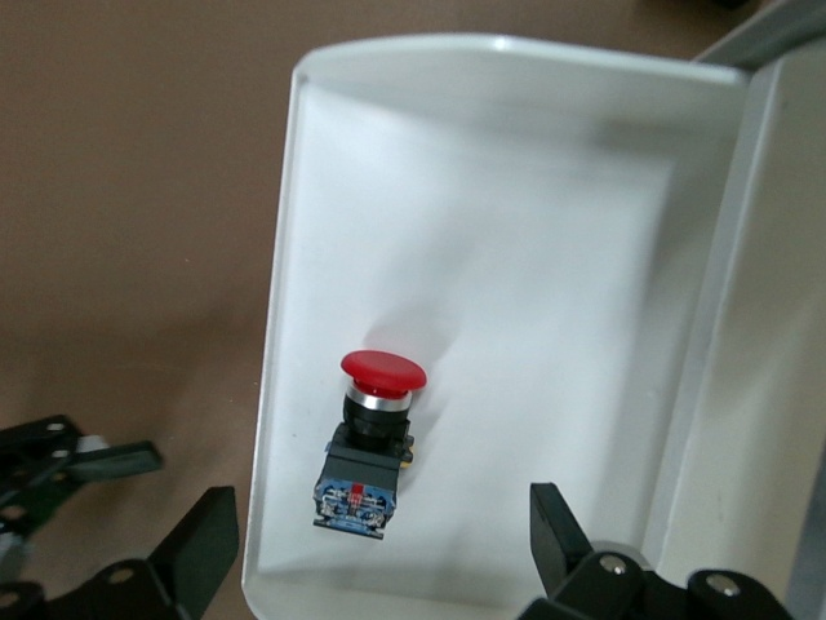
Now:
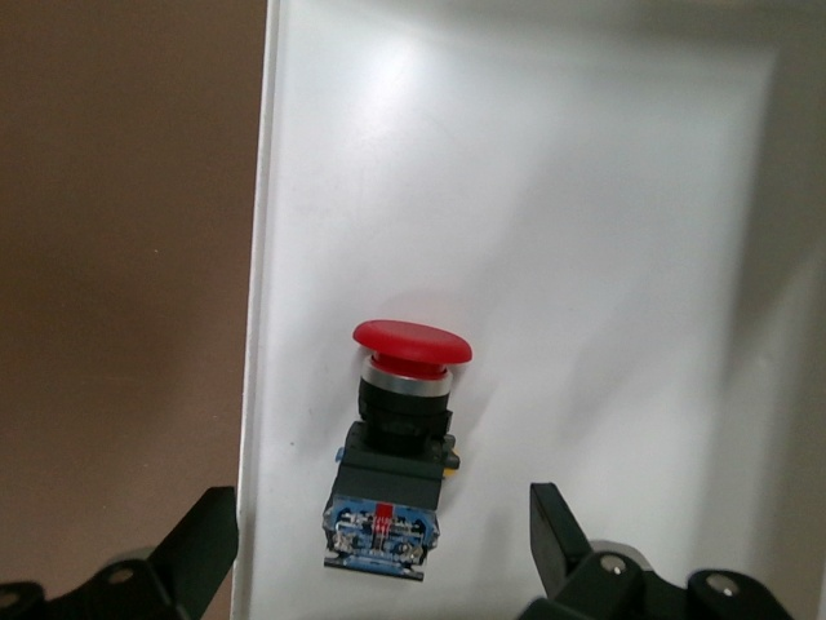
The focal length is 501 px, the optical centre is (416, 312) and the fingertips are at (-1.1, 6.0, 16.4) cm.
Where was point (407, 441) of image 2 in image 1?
[376, 441]
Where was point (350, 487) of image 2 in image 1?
[334, 471]
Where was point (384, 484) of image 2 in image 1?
[358, 470]
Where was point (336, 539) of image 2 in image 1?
[322, 506]
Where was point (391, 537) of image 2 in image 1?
[361, 508]
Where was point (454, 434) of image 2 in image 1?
[414, 435]
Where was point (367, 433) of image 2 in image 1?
[348, 433]
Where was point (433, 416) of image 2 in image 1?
[395, 424]
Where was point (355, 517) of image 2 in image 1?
[336, 492]
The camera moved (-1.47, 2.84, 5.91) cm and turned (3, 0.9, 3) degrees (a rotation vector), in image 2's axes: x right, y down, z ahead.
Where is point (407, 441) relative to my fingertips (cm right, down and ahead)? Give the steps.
Same point in image 1: (376, 441)
Lens distortion: small
Corrected for the turn = (376, 441) rotated by (-3, -0.9, -3) degrees = (375, 472)
Parallax in x = 375 - 407 = -32 px
Pixels from centre = 375 - 416 = -41 px
Depth = (focal length × move right - pixels from centre × move ahead) / parallax = (501 × (-1.47) - (-41) × 5.91) / (-32) = (-736.47 - (-242.31)) / (-32) = -494.16 / (-32) = 15.4 cm
Right of the camera = (x - centre x) × depth / focal length = (407 - 416) × 15.4 / 501 = -0.3 cm
Down from the camera = (y - centre y) × depth / focal length = (441 - 312) × 15.4 / 501 = 4.0 cm
Offset = (right, down, depth) - fingertips = (-0.3, 4.0, 15.4) - (-1.1, 6.0, 16.4) = (0.8, -2.0, -1.0) cm
Between the fingers? no
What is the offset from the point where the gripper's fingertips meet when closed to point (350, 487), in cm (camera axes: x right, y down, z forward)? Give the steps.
Same point in image 1: (334, 471)
Lens distortion: small
Corrected for the turn = (334, 471) rotated by (-3, -0.9, -3) degrees = (334, 505)
Parallax in y = 505 - 487 = 18 px
Pixels from centre = 505 - 312 = 193 px
Depth = (focal length × move down - pixels from centre × move ahead) / parallax = (501 × 2.84 - 193 × 5.91) / 18 = (1422.84 - 1140.63) / 18 = 282.21 / 18 = 15.7 cm
Right of the camera = (x - centre x) × depth / focal length = (350 - 416) × 15.7 / 501 = -2.1 cm
Down from the camera = (y - centre y) × depth / focal length = (487 - 312) × 15.7 / 501 = 5.5 cm
Offset = (right, down, depth) - fingertips = (-2.1, 5.5, 15.7) - (-1.1, 6.0, 16.4) = (-1.0, -0.5, -0.7) cm
Between the fingers? yes
